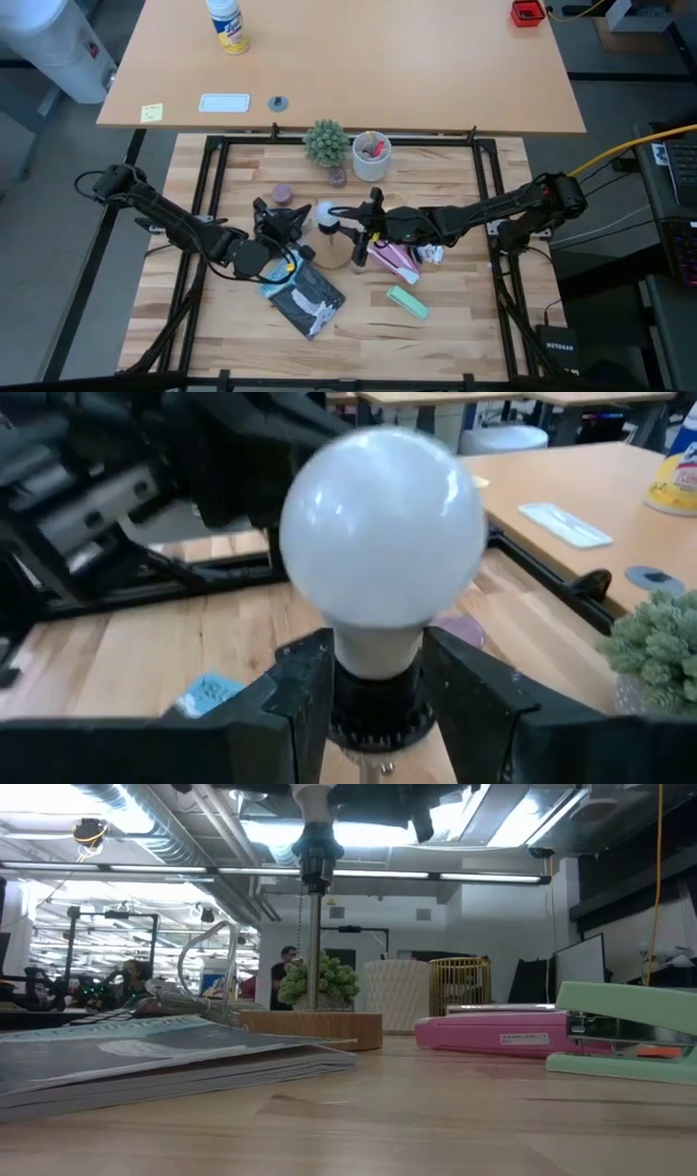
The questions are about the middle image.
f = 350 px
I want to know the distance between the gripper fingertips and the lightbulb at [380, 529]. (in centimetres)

4.5 cm.

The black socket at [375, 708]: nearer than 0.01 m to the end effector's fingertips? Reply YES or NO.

NO.

